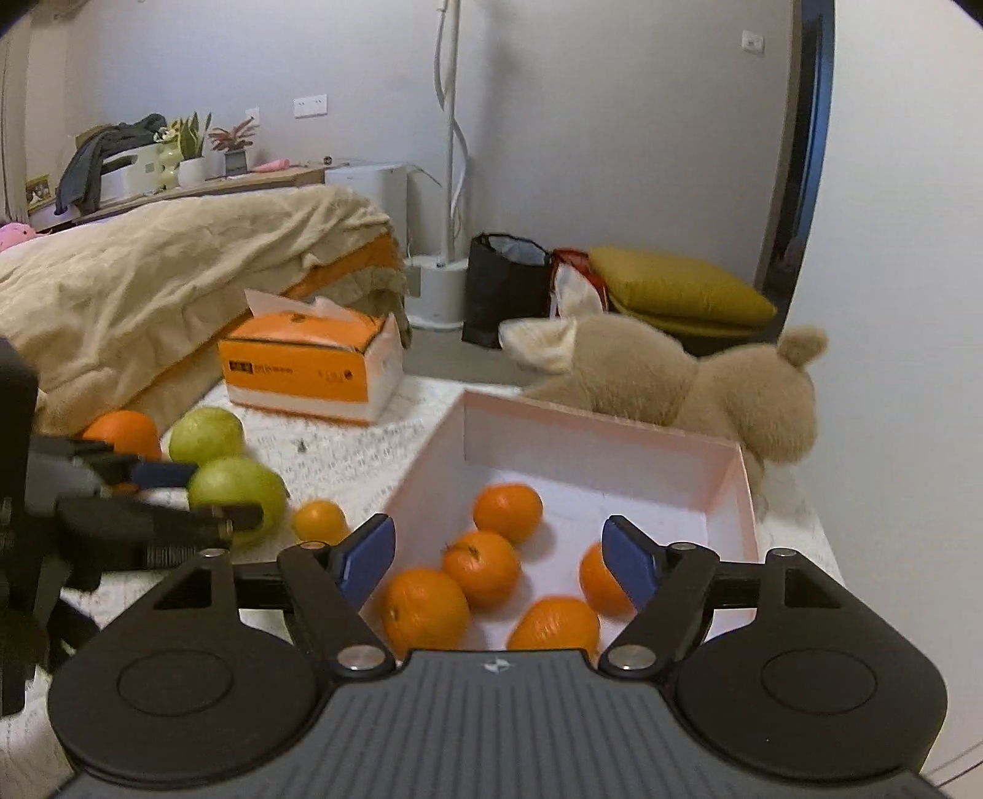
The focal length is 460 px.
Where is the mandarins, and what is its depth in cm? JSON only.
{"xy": [483, 565], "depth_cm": 23.2}
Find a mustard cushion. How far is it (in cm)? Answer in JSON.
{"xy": [676, 288], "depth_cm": 128.2}
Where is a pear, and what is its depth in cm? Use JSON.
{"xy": [240, 491], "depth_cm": 23.8}
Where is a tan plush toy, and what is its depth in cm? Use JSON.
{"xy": [706, 386], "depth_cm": 30.3}
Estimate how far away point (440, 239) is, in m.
1.745
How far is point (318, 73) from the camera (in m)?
1.412
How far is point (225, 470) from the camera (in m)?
0.240
